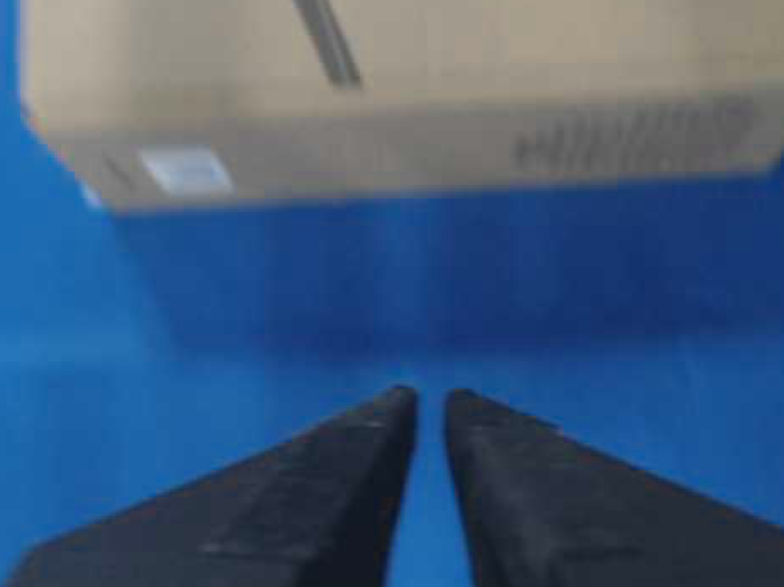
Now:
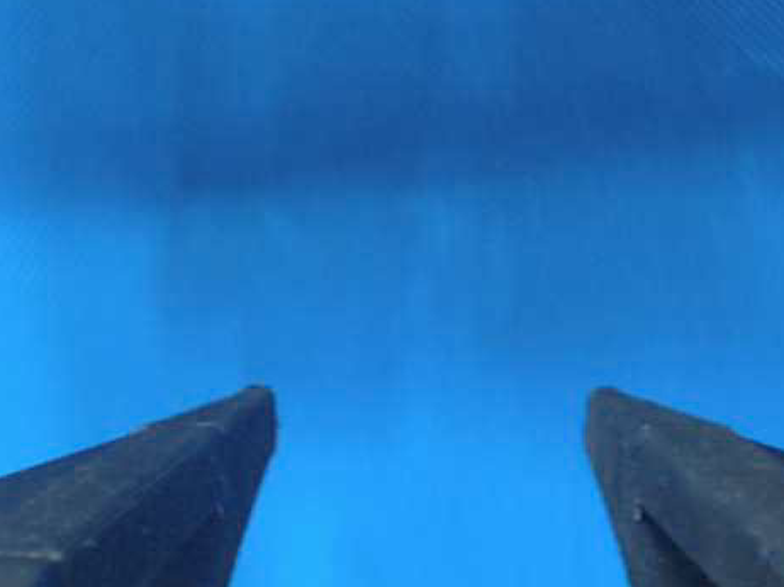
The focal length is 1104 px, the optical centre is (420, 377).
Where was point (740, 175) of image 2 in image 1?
[682, 336]
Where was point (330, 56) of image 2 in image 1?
[443, 266]
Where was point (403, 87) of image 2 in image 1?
[484, 283]
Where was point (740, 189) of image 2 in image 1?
[683, 344]
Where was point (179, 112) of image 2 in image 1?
[356, 295]
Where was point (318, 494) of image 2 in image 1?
[426, 527]
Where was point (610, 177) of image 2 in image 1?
[605, 336]
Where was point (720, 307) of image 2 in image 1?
[675, 415]
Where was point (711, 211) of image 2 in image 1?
[666, 357]
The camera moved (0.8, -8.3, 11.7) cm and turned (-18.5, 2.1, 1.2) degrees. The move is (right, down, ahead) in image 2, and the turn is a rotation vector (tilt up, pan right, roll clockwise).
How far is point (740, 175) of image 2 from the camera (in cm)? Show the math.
In image 1: (682, 336)
Lens distortion: small
Corrected for the turn = (682, 336) rotated by (18.5, -2.1, -1.2) degrees = (651, -42)
Disparity in y = -42 - 175 = -217 px
Pixels from centre = -42 - 377 = -419 px
Depth = (focal length * move down - pixels from centre * move ahead) / disparity = (1104 * (-8.3) - (-419) * 11.7) / (-217) = (-9163.2 - (-4902.3)) / (-217) = -4260.9 / (-217) = 19.6 cm
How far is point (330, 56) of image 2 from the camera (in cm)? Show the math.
In image 1: (443, 266)
Lens distortion: small
Corrected for the turn = (443, 266) rotated by (18.5, -2.1, -1.2) degrees = (396, -120)
Disparity in y = -120 - 56 = -176 px
Pixels from centre = -120 - 377 = -497 px
Depth = (focal length * move down - pixels from centre * move ahead) / disparity = (1104 * (-8.3) - (-497) * 11.7) / (-176) = (-9163.2 - (-5814.9)) / (-176) = -3348.3 / (-176) = 19.0 cm
